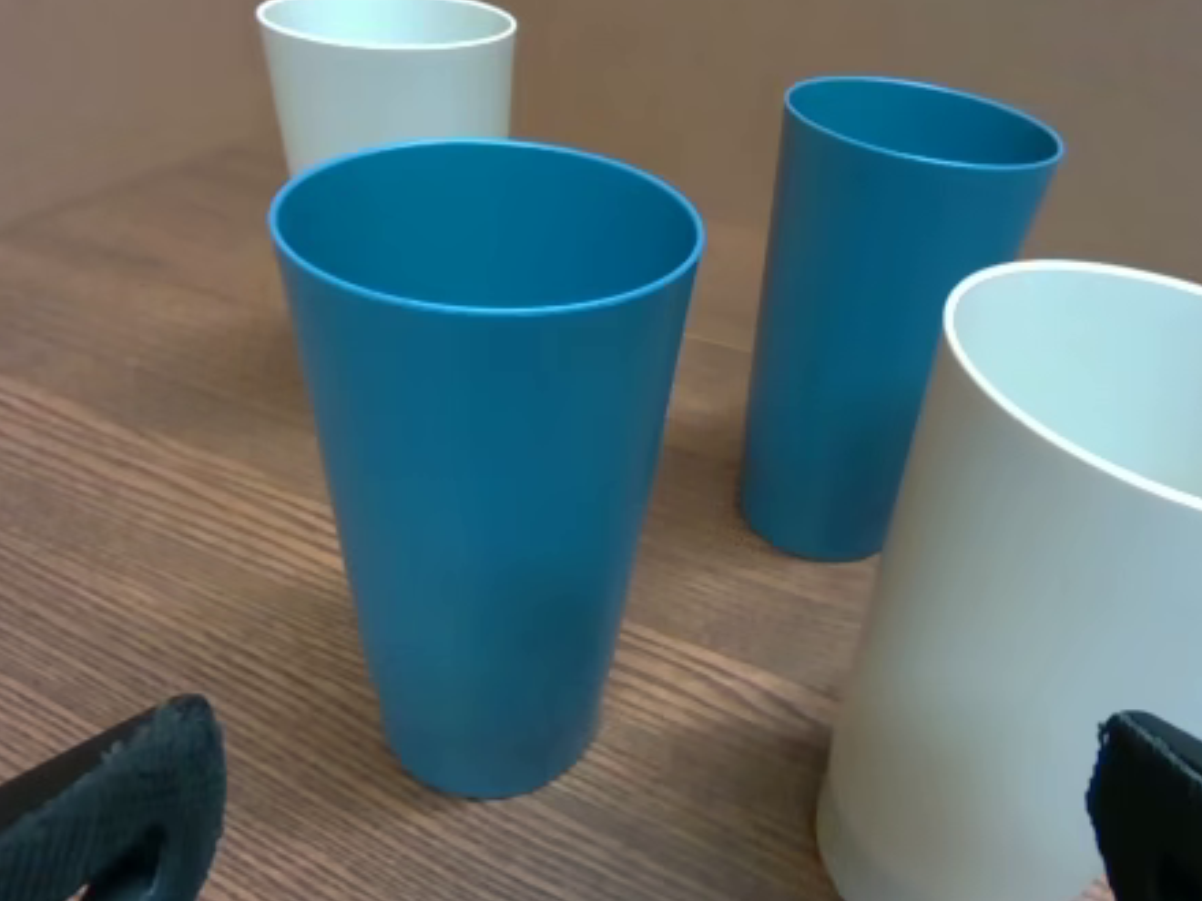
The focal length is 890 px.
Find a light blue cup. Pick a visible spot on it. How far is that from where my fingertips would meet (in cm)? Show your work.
Where the fingertips would meet: pixel (659, 743), depth ≈ 9.5 cm
Light blue cup: pixel (490, 258), depth ≈ 23.6 cm
Forward = object depth - fingertip depth = 23.6 - 9.5 = 14.1 cm
Right of the fingertips ≈ -4.6 cm
Down from the fingertips ≈ -7.9 cm
Total distance = √(forward² + right² + down²) = √(14.1² + (-4.6)² + (-7.9)²) = 16.8 cm
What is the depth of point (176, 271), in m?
0.49
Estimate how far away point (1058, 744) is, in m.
0.17
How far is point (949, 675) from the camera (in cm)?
17.8
